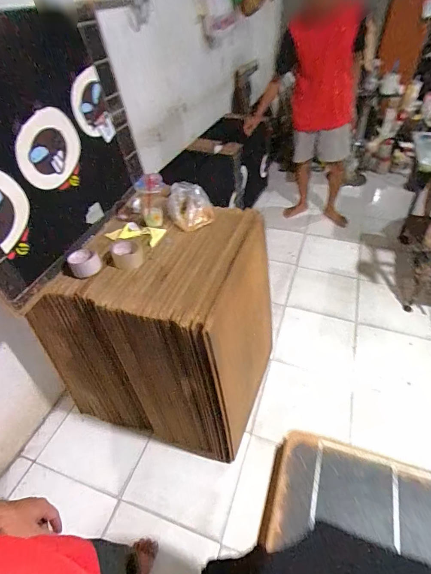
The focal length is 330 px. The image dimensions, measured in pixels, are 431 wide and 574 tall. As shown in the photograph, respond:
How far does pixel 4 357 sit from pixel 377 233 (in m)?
2.59

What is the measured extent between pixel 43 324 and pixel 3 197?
422 mm

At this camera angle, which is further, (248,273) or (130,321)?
(248,273)

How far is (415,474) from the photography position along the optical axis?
0.46 m

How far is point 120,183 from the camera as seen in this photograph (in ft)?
3.89

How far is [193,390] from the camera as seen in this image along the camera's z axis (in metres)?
1.13

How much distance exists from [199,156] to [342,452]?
7.300 ft

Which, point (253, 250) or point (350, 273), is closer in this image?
point (253, 250)

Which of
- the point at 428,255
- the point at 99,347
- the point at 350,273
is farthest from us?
the point at 350,273

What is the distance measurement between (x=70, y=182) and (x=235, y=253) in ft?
1.80

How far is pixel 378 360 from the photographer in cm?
171.0

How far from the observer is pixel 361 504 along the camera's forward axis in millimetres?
433

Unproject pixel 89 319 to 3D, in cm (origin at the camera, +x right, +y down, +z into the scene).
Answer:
(-37.5, 9.8, 99.3)

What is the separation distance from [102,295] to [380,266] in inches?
75.54

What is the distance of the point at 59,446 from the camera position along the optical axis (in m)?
1.42

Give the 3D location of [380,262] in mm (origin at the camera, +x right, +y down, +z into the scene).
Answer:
(1138, -171, 2299)

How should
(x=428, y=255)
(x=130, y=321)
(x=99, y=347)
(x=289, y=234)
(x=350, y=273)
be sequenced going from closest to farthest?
(x=130, y=321)
(x=99, y=347)
(x=428, y=255)
(x=350, y=273)
(x=289, y=234)

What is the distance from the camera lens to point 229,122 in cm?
230.1

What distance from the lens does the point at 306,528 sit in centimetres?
41.4

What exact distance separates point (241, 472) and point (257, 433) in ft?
0.55

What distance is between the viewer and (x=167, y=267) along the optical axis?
101.6cm

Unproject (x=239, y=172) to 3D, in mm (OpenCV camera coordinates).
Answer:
(180, -862, 2507)
